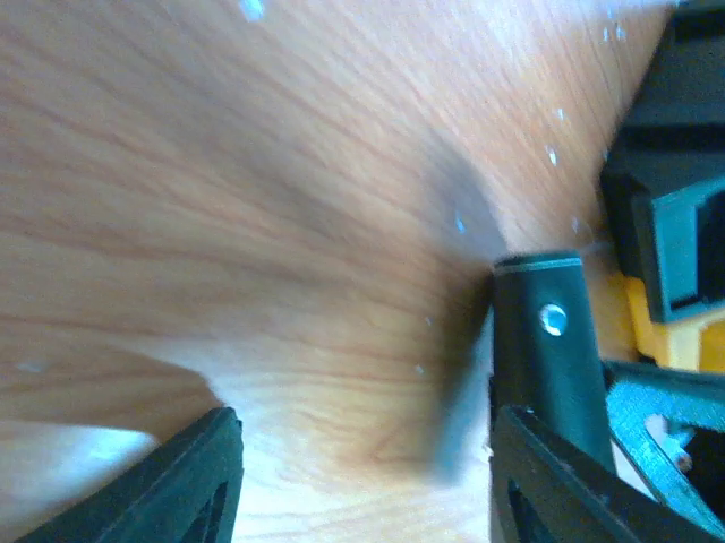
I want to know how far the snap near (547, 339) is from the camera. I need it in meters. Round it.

0.12 m, roughly.

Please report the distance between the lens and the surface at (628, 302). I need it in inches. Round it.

13 in from the camera.

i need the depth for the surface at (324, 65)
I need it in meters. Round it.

Its depth is about 0.10 m.

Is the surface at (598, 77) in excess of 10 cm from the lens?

Yes.

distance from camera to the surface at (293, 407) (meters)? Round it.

0.11 m.

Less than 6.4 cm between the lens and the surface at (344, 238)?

No.

